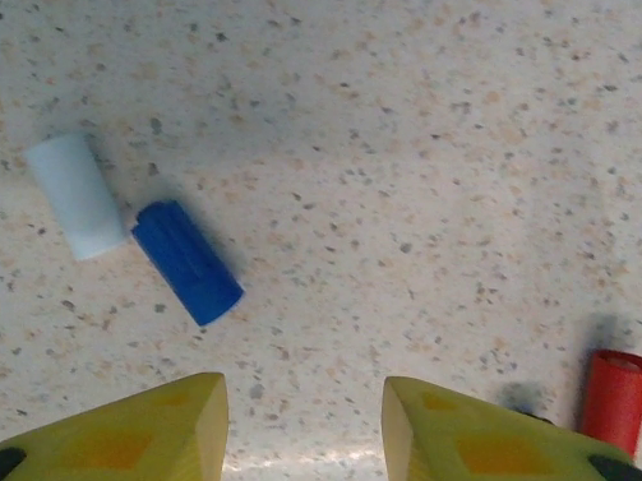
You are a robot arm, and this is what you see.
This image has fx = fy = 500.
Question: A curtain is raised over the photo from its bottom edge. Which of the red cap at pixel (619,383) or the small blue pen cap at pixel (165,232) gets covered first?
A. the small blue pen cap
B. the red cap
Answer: B.

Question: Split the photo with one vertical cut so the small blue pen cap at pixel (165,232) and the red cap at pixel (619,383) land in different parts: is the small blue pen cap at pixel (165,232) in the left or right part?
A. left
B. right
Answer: A.

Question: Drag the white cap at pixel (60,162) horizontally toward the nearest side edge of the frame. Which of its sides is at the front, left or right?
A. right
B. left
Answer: B.

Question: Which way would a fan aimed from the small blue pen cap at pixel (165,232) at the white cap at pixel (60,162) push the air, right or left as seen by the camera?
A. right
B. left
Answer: B.

